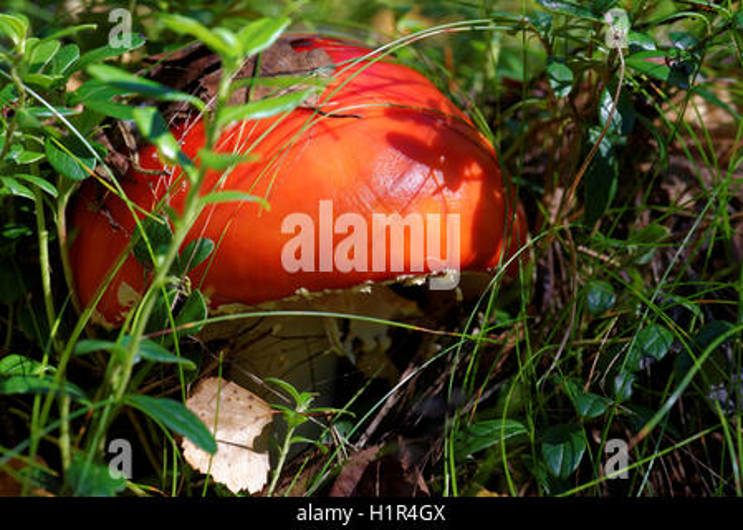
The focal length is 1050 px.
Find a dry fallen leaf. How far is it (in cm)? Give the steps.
Position in the image: (230, 434)
Edge pixels: (217, 378), (249, 492)
Span in the image = √((249 − 217)² + (492 − 378)²) = 118 px
Physical span ≈ 3.0 cm
Distance = focal length × physical span ÷ span in the image = 1050 × 3.0 ÷ 118 = 26.7 cm
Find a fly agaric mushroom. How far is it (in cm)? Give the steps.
Position in the image: (320, 199)
Edge pixels: (71, 252), (495, 163)
Span in the image = √((495 − 71)² + (252 − 163)²) = 433 px
Physical span ≈ 10.9 cm
Distance = focal length × physical span ÷ span in the image = 1050 × 10.9 ÷ 433 = 26.4 cm
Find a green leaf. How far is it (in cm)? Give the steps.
Position in the image: (139, 85)
Edge pixels: (88, 68), (204, 105)
Span in the image = √((204 − 88)² + (105 − 68)²) = 122 px
Physical span ≈ 2.3 cm
Distance = focal length × physical span ÷ span in the image = 1050 × 2.3 ÷ 122 = 19.8 cm
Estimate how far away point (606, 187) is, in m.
0.292
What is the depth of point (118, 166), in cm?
27.8
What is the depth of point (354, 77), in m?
0.281
